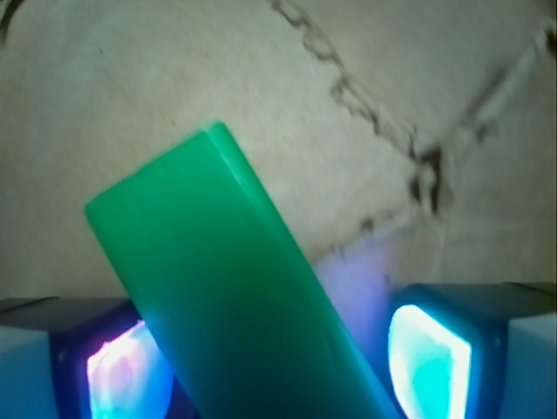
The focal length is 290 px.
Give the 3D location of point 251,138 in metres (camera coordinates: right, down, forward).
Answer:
(-0.003, -0.016, 0.062)

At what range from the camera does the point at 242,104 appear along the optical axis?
62 mm

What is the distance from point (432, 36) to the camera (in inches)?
2.53

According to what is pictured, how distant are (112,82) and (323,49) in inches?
1.87

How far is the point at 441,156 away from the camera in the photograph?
0.062 m

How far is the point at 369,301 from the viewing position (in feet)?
0.209

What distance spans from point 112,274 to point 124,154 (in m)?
0.026

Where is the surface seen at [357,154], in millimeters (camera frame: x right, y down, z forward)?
(20, -13, 63)

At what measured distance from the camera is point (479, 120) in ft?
0.199

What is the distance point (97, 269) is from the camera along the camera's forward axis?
0.061 metres

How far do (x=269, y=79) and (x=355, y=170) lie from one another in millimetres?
27

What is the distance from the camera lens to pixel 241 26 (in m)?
0.062

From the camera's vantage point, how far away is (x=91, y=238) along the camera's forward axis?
0.200 feet

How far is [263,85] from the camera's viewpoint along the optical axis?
0.205 ft

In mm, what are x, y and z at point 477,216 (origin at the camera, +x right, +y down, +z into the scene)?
(49, 1, 63)

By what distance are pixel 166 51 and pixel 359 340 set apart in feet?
0.254

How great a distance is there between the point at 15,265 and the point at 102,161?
31 millimetres
